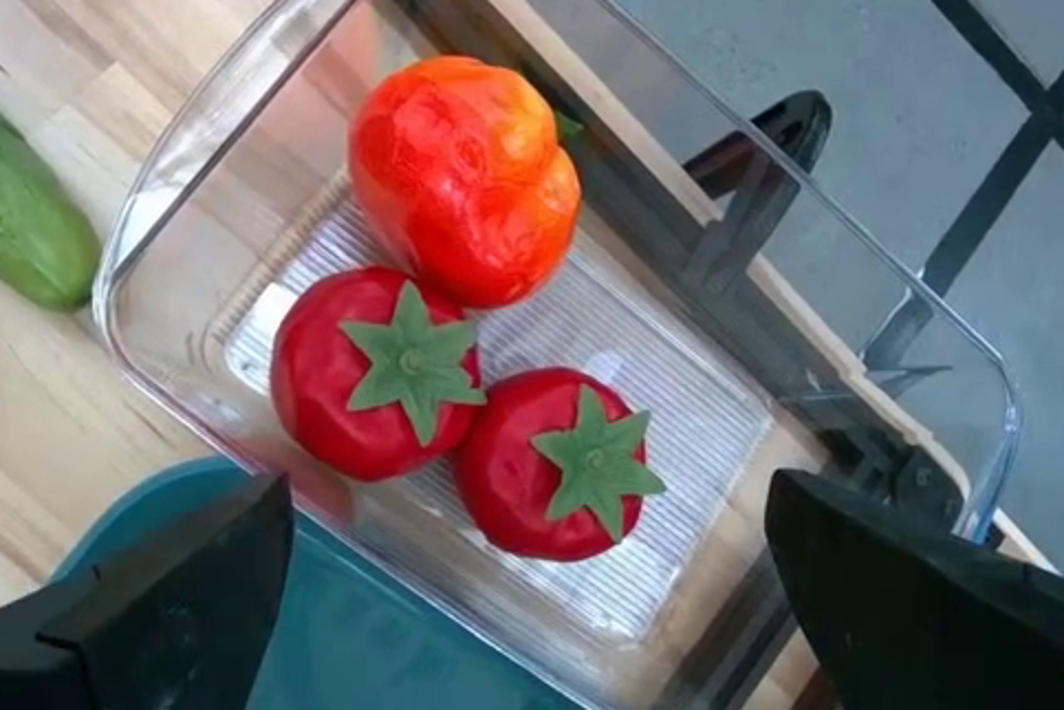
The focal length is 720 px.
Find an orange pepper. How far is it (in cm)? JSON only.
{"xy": [468, 192], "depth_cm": 21.0}
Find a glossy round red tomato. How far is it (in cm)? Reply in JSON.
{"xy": [507, 475], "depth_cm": 22.2}
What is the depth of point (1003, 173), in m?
1.437
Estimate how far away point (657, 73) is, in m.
0.213
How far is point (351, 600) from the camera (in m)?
0.265
